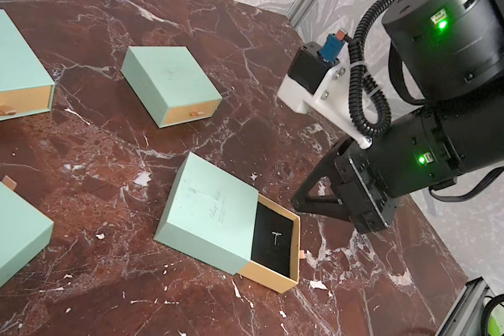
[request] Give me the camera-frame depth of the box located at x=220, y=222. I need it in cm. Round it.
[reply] Its depth is about 34 cm.
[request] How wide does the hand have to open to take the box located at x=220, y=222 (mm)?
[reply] About 96 mm across.
